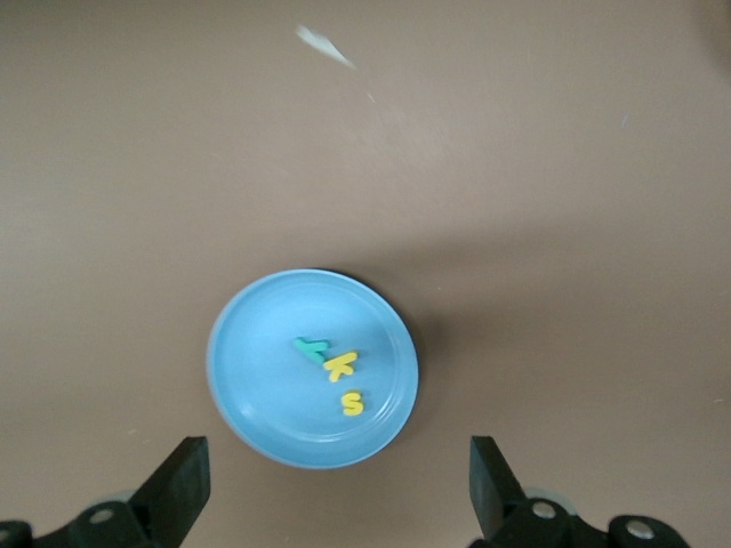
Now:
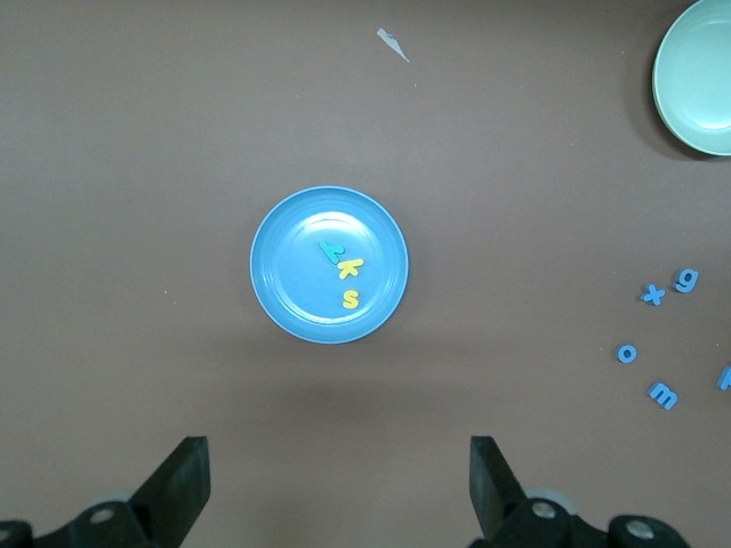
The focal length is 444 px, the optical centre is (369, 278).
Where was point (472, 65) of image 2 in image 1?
[446, 44]
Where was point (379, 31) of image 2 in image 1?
[299, 29]
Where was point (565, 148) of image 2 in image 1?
[616, 130]
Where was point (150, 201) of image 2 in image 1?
[81, 332]
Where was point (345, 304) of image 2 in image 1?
[346, 411]
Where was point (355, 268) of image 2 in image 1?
[349, 365]
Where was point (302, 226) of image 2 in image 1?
[266, 325]
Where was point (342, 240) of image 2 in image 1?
[323, 331]
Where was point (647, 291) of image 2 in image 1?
out of view
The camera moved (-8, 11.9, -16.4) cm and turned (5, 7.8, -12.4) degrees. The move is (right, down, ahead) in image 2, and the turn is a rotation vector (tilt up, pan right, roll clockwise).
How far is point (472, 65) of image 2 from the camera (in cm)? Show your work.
In image 1: (446, 44)
Lens distortion: small
Corrected for the turn = (446, 44) rotated by (-5, -7.8, 12.4) degrees = (425, 109)
Shift in x = 425 − 472 = -47 px
Pixels from centre = 425 − 369 = 56 px
Depth = (focal length × move right − pixels from centre × move ahead) / shift = (444 × (-8) − 56 × (-16.4)) / (-47) = (-3552 − (-918.4)) / (-47) = -2633.6 / (-47) = 56.0 cm
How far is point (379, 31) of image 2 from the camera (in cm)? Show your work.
In image 1: (299, 29)
Lens distortion: small
Corrected for the turn = (299, 29) rotated by (-5, -7.8, 12.4) degrees = (291, 57)
Shift in x = 291 − 379 = -88 px
Pixels from centre = 291 − 369 = -78 px
Depth = (focal length × move right − pixels from centre × move ahead) / shift = (444 × (-8) − (-78) × (-16.4)) / (-88) = (-3552 − 1279.2) / (-88) = -4831.2 / (-88) = 54.9 cm
